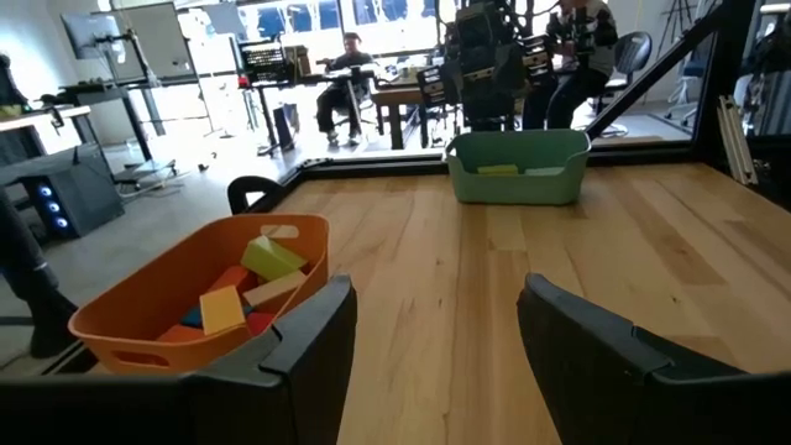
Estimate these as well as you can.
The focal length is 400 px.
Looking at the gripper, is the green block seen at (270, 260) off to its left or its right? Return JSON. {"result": "left"}
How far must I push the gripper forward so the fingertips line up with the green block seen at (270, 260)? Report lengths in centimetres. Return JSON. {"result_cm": 26.4}
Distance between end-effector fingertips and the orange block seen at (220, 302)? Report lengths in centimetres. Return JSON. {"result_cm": 26.0}
